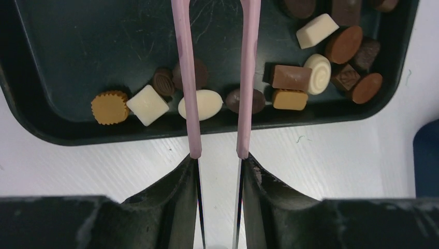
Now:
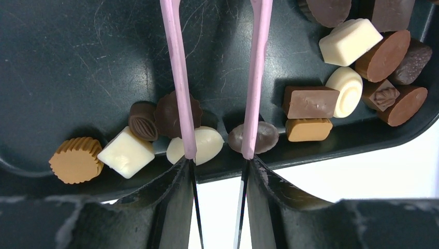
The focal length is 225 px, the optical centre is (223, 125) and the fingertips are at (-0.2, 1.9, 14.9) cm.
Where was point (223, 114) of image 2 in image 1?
[223, 83]
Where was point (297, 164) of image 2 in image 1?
[281, 126]
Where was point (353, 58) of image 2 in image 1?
[318, 40]
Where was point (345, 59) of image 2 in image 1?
[313, 41]
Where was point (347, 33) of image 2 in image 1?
[313, 24]
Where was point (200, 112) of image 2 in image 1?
[206, 74]
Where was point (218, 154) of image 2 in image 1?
[218, 112]
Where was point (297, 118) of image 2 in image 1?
[280, 88]
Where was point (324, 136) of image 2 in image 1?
[302, 107]
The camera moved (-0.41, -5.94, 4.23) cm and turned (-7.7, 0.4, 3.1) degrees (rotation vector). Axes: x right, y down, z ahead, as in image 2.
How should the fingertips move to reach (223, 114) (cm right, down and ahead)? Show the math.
Same point in image 1: (223, 83)
Lens distortion: small
Corrected for the turn = (223, 83) rotated by (7.7, -0.4, -3.1) degrees = (218, 51)
Parallax in y = 51 - 114 = -63 px
Pixels from centre = 51 - 125 = -74 px
Depth = (focal length · move down - pixels from centre · move ahead) / parallax = (225 · (-5.94) - (-74) · 4.23) / (-63) = (-1336.5 - (-313.02)) / (-63) = -1023.48 / (-63) = 16.2 cm
Right of the camera = (x - centre x) · depth / focal length = (223 - 223) · 16.2 / 225 = 0.0 cm
Down from the camera = (y - centre y) · depth / focal length = (114 - 125) · 16.2 / 225 = -0.8 cm
From the fingertips = (right, down, depth) - fingertips = (0.0, -0.8, 16.2) - (-0.2, 1.9, 14.9) = (0.2, -2.7, 1.3) cm
Between the fingers? no
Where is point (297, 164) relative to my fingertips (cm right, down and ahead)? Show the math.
Same point in image 1: (281, 126)
Lens distortion: small
Corrected for the turn = (281, 126) rotated by (7.7, -0.4, -3.1) degrees = (279, 92)
Parallax in y = 92 - 164 = -72 px
Pixels from centre = 92 - 125 = -33 px
Depth = (focal length · move down - pixels from centre · move ahead) / parallax = (225 · (-5.94) - (-33) · 4.23) / (-72) = (-1336.5 - (-139.59)) / (-72) = -1196.91 / (-72) = 16.6 cm
Right of the camera = (x - centre x) · depth / focal length = (297 - 223) · 16.6 / 225 = 5.5 cm
Down from the camera = (y - centre y) · depth / focal length = (164 - 125) · 16.6 / 225 = 2.9 cm
From the fingertips = (right, down, depth) - fingertips = (5.5, 2.9, 16.6) - (-0.2, 1.9, 14.9) = (5.7, 1.0, 1.7) cm
Between the fingers? no
